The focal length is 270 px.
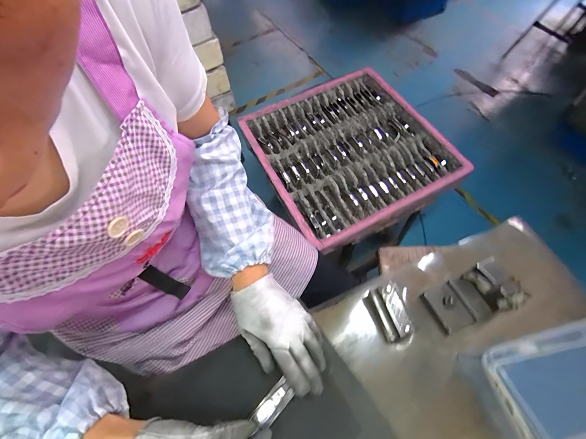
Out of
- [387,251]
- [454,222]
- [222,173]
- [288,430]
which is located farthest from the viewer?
[454,222]

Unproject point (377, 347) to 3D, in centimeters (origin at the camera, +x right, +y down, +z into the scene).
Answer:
(12.3, 18.7, 38.7)

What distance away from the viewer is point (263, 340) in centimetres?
33.9

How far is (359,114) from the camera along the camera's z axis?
957 mm

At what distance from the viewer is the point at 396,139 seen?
35.14 inches

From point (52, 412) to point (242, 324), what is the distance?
20.0 cm

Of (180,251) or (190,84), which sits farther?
(180,251)

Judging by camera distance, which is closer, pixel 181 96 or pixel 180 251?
pixel 181 96

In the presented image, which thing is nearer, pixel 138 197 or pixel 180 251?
pixel 138 197

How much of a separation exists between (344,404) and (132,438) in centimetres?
24.2

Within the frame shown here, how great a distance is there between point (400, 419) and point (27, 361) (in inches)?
17.76

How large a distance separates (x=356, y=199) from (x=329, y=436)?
0.602 metres

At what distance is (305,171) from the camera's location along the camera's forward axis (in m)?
0.861

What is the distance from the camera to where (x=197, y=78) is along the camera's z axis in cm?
30.7

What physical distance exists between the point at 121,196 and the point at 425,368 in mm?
429

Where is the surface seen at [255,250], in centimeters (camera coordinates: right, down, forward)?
(-5.1, 4.3, 36.2)

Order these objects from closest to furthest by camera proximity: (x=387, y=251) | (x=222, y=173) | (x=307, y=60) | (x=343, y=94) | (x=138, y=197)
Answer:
(x=138, y=197) < (x=222, y=173) < (x=387, y=251) < (x=343, y=94) < (x=307, y=60)

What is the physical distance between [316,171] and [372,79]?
457 millimetres

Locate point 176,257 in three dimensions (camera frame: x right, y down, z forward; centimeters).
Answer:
(-18.3, 6.0, 41.7)

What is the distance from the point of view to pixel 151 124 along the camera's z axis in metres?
0.249

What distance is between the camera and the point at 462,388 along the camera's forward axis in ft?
1.143

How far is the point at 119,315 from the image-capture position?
0.410 metres

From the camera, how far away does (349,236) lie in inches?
29.06
